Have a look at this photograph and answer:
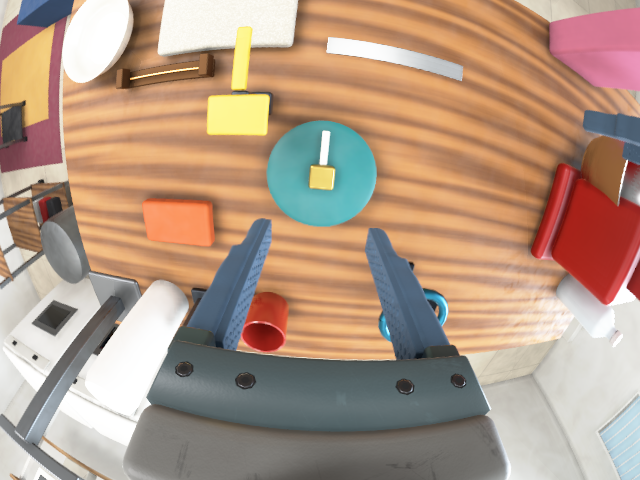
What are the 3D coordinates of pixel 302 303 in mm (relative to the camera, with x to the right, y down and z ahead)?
(-35, 128, 522)

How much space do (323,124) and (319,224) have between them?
0.150 metres

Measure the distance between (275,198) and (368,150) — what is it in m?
0.152

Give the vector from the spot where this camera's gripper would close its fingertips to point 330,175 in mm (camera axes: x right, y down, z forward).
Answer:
(15, -86, 191)

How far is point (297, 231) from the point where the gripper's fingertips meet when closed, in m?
0.286

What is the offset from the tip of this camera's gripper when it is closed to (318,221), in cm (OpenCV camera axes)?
(-0.2, -2.5, 23.2)

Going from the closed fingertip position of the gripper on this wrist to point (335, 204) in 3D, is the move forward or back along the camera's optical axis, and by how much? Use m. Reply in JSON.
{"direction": "forward", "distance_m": 0.220}

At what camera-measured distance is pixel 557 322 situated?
59.6 cm

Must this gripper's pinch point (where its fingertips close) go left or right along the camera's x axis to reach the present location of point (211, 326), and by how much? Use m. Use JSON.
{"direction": "left", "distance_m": 0.035}

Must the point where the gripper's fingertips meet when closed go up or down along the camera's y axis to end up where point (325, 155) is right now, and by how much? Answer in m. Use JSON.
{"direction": "up", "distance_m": 0.113}

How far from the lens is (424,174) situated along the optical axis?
406 mm

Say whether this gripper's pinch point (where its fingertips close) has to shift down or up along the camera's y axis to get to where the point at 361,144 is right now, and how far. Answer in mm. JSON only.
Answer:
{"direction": "up", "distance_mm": 130}

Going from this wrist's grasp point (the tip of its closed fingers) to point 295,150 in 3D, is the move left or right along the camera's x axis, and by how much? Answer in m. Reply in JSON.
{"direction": "left", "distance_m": 0.034}

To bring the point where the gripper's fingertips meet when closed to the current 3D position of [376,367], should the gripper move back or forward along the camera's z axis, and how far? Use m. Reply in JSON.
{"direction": "back", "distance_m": 0.109}

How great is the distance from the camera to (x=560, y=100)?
1.053 ft

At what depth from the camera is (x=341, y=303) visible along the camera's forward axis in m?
0.522

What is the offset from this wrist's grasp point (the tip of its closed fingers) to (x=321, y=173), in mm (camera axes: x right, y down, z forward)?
(2, -89, 189)

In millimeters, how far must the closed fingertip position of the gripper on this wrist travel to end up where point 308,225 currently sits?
280

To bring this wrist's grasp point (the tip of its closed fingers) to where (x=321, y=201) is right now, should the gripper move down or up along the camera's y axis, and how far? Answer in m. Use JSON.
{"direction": "up", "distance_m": 0.054}

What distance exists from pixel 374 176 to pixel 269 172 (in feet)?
0.499
